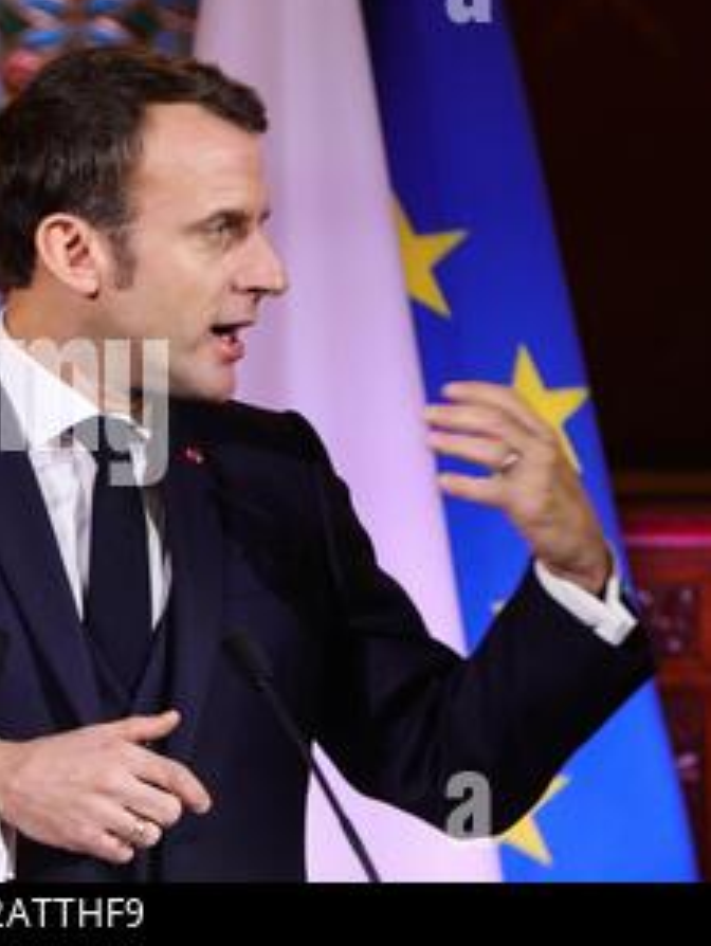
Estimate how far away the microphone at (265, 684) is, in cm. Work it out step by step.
Edge pixels: (231, 632), (381, 880)
True size across the view ~ 17.4 cm
Apparent size = sqrt((381 - 231)**2 + (880 - 632)**2) = 290 px
Focal length ~ 6680 px
Distance = focal length * true size / apparent size = 6680 * 17.4 / 290 = 400.8 cm
